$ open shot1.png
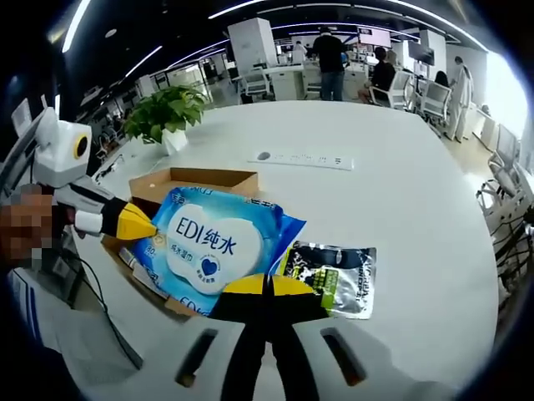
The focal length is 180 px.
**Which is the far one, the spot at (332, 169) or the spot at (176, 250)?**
Looks like the spot at (332, 169).

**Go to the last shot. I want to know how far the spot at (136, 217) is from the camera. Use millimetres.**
Estimated at 150 mm.

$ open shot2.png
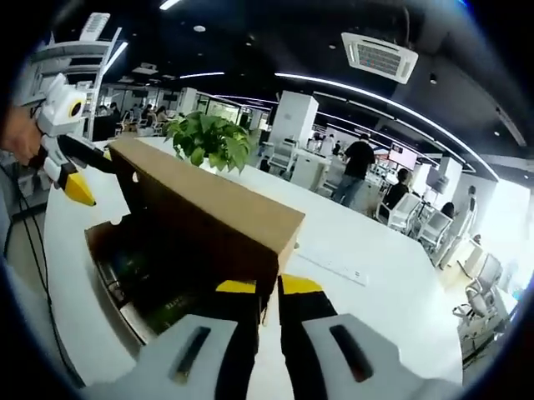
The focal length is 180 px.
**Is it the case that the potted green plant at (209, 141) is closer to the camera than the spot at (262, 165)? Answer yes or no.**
yes

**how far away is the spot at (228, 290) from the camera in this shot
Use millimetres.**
It's roughly 85 mm from the lens.

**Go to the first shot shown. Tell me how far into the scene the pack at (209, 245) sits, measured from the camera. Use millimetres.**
Somewhere near 140 mm.

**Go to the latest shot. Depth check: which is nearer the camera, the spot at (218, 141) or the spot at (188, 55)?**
I'd say the spot at (218, 141).

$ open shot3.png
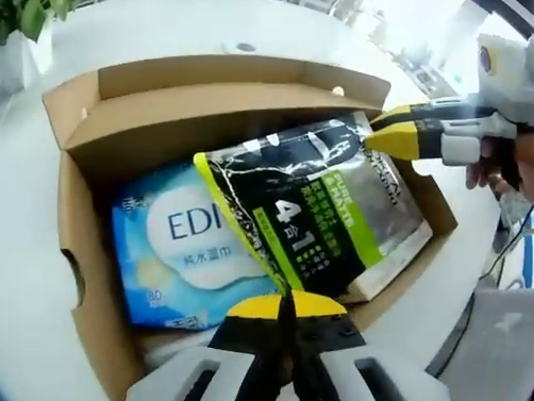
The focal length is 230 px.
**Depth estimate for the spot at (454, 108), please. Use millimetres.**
About 133 mm.

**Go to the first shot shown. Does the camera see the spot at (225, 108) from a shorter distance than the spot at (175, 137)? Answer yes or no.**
no

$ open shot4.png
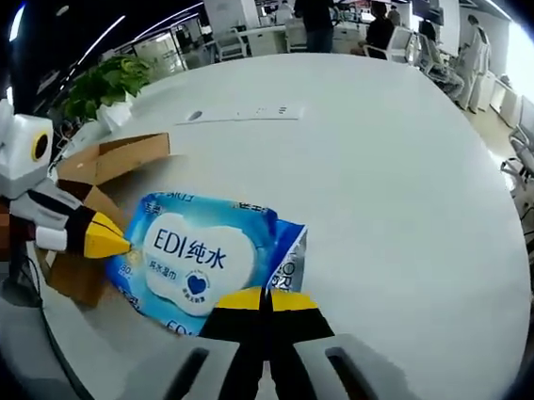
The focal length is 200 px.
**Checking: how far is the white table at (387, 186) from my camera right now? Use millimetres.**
213 mm.

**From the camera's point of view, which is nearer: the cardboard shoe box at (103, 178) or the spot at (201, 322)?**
That would be the spot at (201, 322).

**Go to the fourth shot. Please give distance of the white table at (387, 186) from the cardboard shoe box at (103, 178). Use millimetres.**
roughly 362 mm

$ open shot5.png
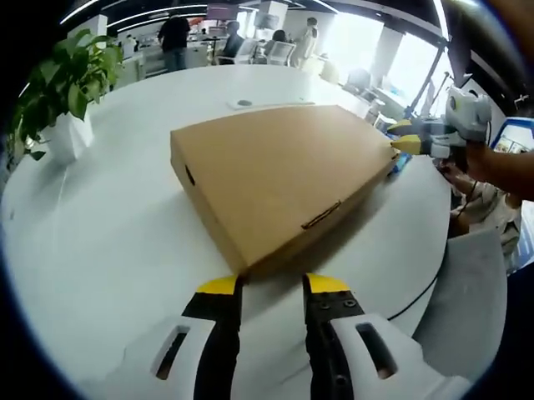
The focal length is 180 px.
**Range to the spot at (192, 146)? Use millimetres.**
That's 134 mm.

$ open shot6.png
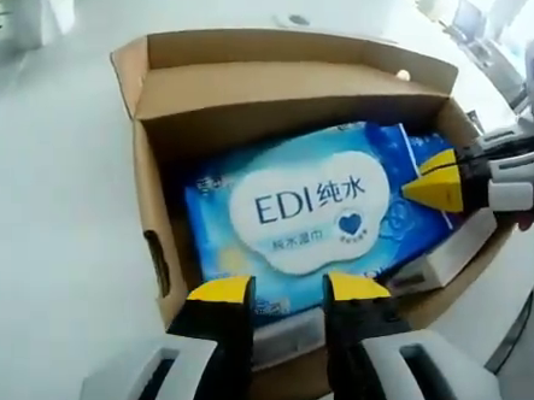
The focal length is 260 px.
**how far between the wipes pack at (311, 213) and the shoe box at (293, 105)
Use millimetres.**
Approximately 71 mm.

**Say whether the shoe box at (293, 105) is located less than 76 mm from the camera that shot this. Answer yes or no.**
no

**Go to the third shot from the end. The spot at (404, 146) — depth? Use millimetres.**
250 mm.

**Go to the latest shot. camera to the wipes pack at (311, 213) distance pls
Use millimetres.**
Roughly 165 mm.

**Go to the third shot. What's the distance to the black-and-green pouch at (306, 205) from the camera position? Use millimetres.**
Somewhere near 141 mm.

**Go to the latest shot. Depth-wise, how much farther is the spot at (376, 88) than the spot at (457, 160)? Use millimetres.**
About 41 mm.

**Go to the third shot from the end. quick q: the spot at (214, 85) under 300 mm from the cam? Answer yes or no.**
no

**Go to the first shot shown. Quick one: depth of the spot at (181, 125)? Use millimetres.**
I'd say 609 mm.

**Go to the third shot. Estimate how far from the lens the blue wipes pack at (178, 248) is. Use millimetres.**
That's 140 mm.

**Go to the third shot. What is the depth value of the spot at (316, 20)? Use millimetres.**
Roughly 652 mm.

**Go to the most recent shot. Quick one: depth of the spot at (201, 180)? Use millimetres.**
173 mm from the camera.

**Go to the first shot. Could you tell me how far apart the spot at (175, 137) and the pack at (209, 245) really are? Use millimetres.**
About 695 mm, straight-line.

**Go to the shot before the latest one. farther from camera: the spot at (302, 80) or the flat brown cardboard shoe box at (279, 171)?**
The spot at (302, 80) lies farther out.

